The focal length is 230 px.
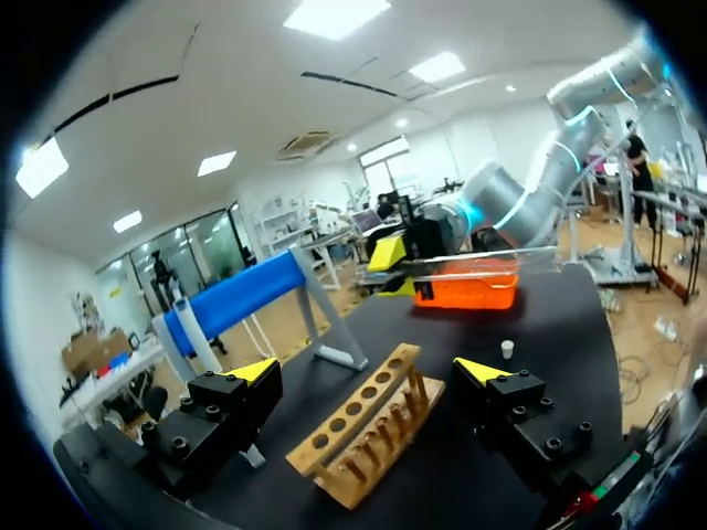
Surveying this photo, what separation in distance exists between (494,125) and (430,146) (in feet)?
5.38

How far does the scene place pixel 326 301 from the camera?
0.43 meters

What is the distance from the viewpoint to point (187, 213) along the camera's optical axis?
4307mm

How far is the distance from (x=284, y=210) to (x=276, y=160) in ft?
3.64

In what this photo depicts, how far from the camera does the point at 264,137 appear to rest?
113.47 inches

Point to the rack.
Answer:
(370, 425)

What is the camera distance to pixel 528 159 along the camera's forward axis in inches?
136.21

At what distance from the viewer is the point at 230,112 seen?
1.80 metres

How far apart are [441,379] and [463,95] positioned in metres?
4.43

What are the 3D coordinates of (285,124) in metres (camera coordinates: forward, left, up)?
(2.743, 1.159, 2.218)

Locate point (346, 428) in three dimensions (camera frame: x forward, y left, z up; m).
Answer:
(0.227, 0.022, -0.174)

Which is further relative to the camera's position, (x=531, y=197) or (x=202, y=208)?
(x=202, y=208)

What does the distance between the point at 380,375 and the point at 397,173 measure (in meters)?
6.03

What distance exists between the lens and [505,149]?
12.039 feet

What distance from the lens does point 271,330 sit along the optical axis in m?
2.81

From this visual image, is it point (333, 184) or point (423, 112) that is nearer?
point (423, 112)

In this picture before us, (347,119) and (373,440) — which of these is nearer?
(373,440)

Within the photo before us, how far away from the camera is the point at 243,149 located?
9.707 feet
